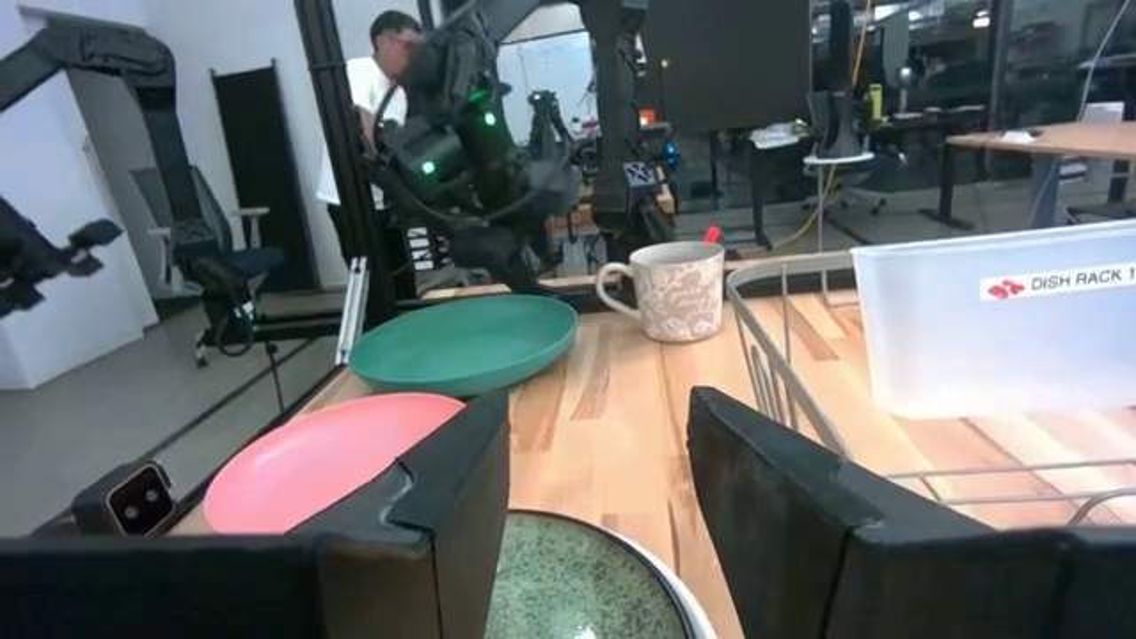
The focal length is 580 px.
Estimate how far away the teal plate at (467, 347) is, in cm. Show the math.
Physical size ≈ 24.5 cm
Opposite edges: (350, 365), (575, 332)
Apparent size = sqrt((575 - 350)^2 + (365 - 332)^2) = 227 px
Distance = focal length * physical size / apparent size = 580 * 24.5 / 227 = 62.6 cm
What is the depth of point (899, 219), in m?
4.161
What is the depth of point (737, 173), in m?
4.189
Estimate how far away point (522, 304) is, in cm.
74.4
